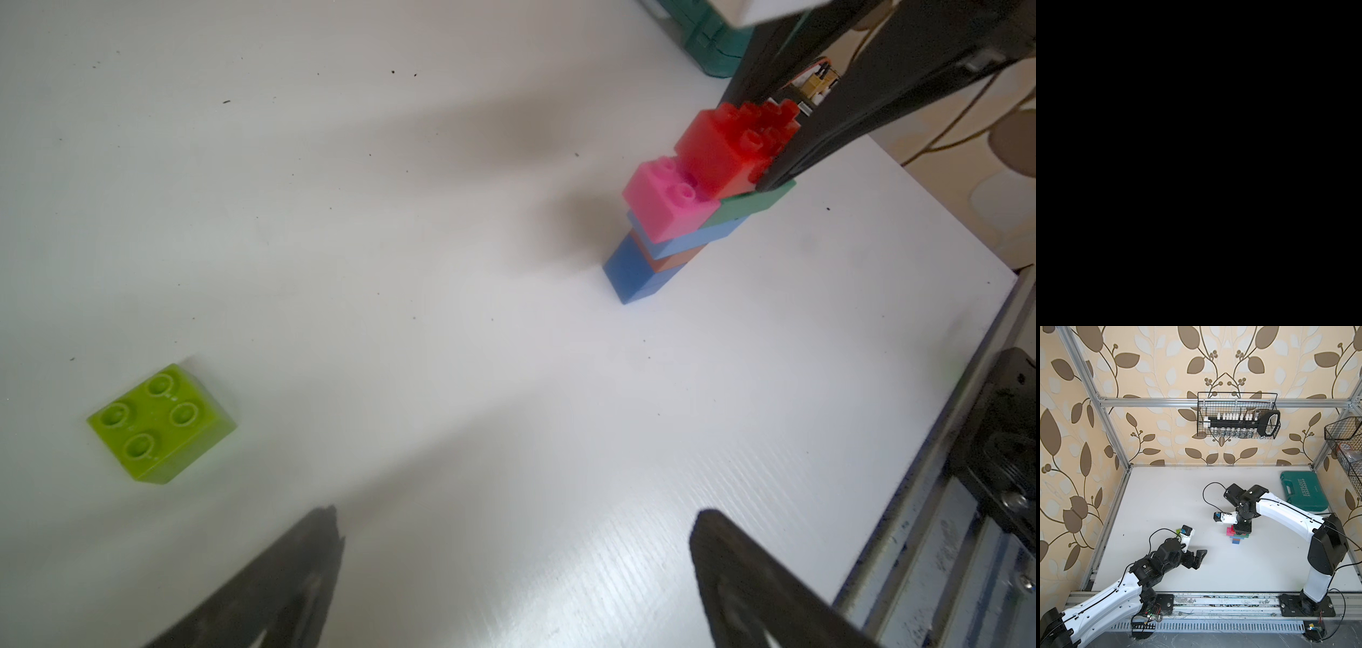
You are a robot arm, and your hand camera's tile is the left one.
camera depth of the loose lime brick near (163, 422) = 14.4 centimeters
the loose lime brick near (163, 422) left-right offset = 14.1 centimeters left
